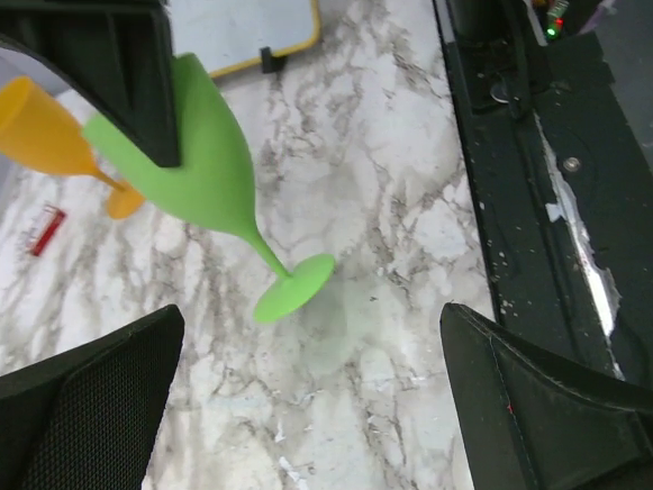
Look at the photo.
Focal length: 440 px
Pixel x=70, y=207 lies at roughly 63.0 cm from the camera.
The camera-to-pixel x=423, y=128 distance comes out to 42.5 cm.
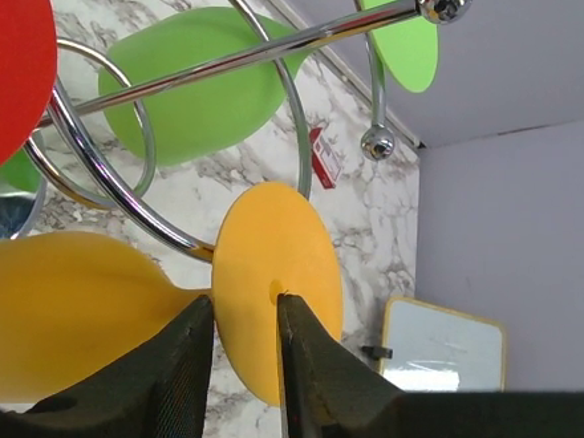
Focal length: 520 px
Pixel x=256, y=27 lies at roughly 24.5 cm from the camera.
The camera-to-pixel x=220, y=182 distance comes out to 51.1 cm.
